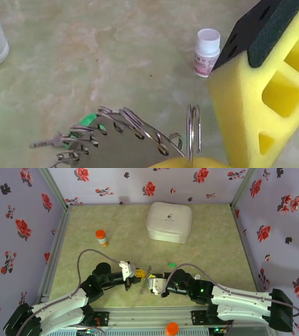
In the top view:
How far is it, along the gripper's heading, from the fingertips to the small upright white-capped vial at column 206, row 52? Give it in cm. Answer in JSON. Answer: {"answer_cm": 26.8}
